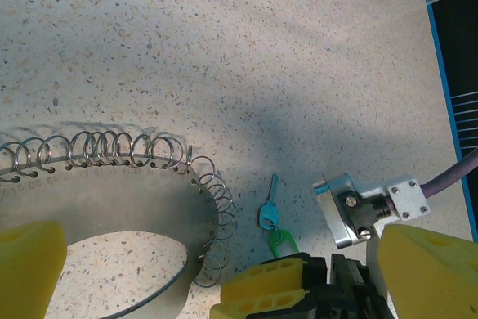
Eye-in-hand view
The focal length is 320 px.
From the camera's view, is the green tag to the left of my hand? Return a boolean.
False
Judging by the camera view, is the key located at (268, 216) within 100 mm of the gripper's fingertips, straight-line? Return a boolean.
False
